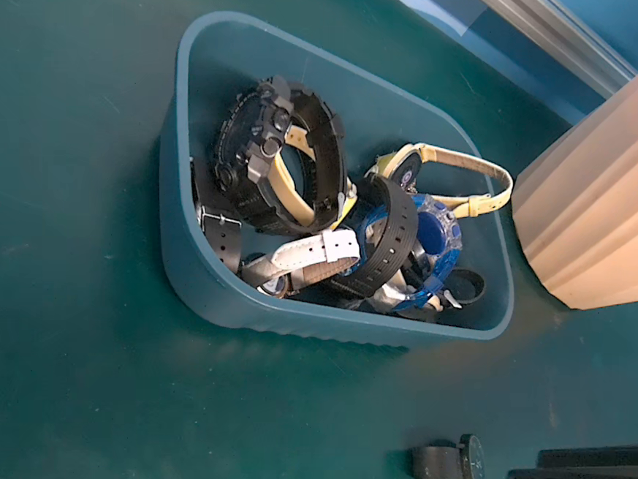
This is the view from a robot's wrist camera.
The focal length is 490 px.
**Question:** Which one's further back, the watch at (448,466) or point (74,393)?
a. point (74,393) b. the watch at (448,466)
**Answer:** b

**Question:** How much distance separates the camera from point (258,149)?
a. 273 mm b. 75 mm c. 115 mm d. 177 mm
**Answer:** a

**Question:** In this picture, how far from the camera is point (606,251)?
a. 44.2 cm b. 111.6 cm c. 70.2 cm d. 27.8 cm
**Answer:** a

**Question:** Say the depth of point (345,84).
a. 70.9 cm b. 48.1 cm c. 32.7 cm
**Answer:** c

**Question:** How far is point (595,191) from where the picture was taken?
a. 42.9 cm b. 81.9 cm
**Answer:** a

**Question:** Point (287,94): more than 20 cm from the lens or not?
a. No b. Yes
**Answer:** b

